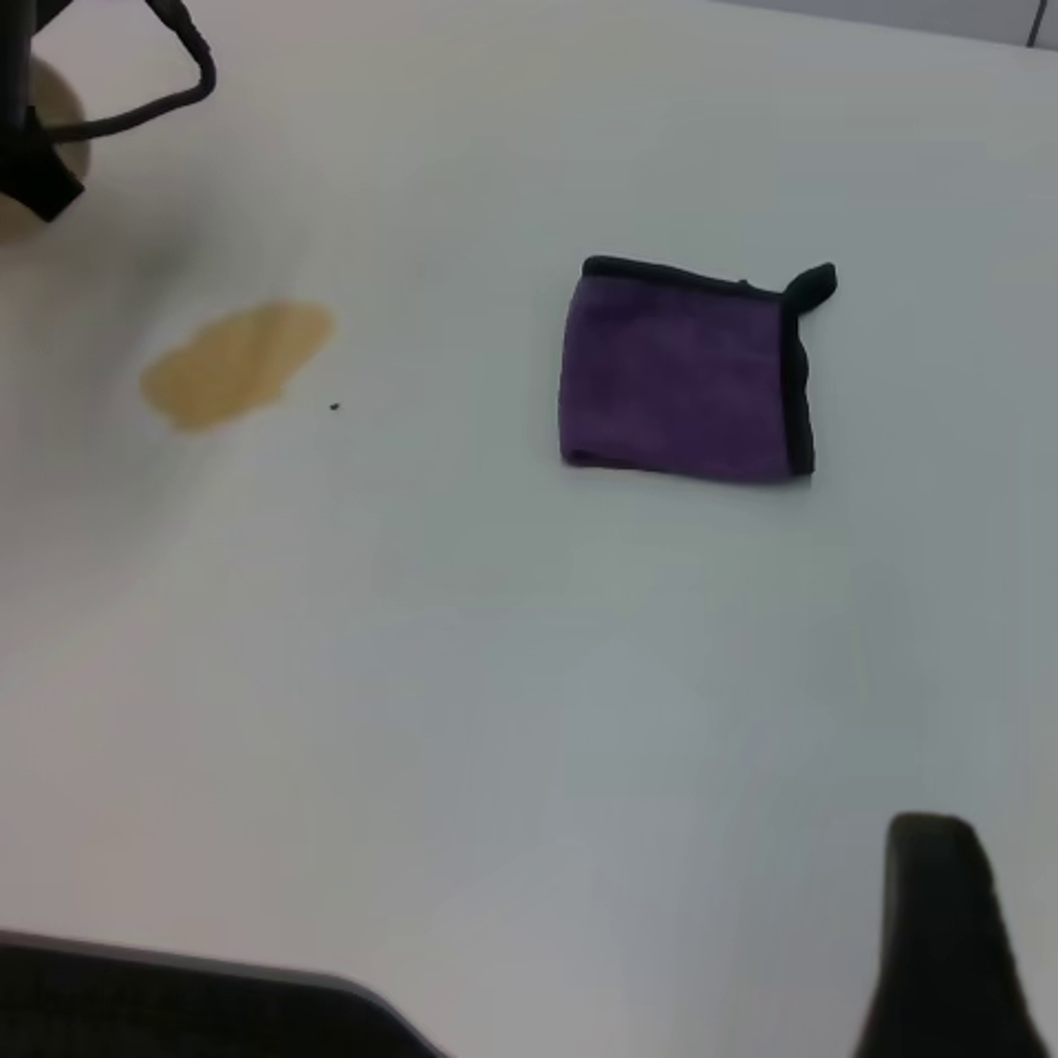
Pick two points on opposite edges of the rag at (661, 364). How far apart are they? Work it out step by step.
Real span ~ 11.1 cm
Edges: (564, 356), (808, 376)
Apparent span = sqrt((808 - 564)**2 + (376 - 356)**2) = 245 px
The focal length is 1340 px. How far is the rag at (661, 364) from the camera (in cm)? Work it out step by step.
Depth = focal length * real span / apparent span = 1340 * 11.1 / 245 = 60.7 cm
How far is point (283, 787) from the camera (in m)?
0.496
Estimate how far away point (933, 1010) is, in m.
0.092
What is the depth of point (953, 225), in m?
0.692
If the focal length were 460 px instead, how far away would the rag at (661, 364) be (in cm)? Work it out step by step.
Depth = focal length * real span / apparent span = 460 * 11.1 / 245 = 20.8 cm
